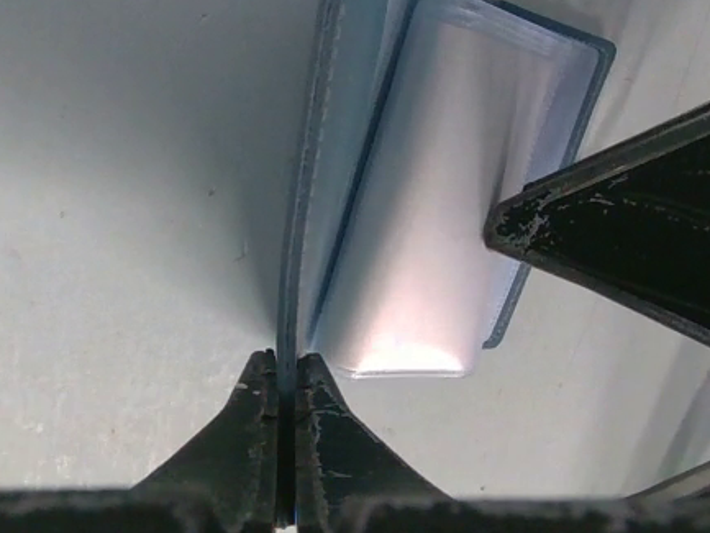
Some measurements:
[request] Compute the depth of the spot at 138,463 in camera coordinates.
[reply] roughly 18.1 cm
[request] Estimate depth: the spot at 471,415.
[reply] roughly 27.1 cm
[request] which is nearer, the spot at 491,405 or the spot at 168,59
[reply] the spot at 168,59
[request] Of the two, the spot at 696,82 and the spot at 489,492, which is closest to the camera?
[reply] the spot at 696,82
